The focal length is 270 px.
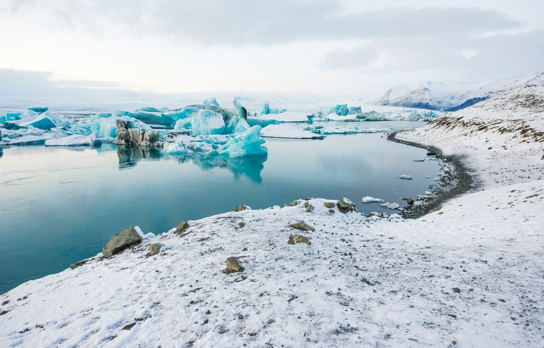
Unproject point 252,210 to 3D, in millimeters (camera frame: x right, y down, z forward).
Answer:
(-774, 1424, 10531)

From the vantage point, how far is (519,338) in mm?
3406

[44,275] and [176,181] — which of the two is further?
[176,181]

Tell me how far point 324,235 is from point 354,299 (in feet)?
11.1

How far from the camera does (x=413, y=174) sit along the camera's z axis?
2094 centimetres

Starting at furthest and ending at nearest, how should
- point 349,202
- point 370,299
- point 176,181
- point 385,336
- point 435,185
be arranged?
point 176,181 → point 435,185 → point 349,202 → point 370,299 → point 385,336

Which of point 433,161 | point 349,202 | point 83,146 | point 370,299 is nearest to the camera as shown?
point 370,299

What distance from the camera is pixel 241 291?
196 inches

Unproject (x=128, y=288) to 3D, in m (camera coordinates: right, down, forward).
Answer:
(-2.95, 2.35, 5.58)

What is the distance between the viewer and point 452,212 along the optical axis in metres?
9.92

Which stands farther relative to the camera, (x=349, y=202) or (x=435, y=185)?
(x=435, y=185)

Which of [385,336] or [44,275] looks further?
[44,275]

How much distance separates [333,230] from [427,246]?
101 inches

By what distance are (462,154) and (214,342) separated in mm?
29625

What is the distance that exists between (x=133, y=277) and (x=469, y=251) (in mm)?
7510

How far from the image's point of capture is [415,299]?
14.6 feet

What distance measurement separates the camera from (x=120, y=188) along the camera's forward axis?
61.0 ft

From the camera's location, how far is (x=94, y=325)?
4543 mm

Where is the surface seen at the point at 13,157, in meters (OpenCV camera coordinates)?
(-28.59, -1.82, 29.98)

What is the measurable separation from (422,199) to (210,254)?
41.8ft

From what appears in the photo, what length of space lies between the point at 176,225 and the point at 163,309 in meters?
8.24

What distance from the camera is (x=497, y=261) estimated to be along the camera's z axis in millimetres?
5406

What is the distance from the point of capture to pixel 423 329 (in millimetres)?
3742
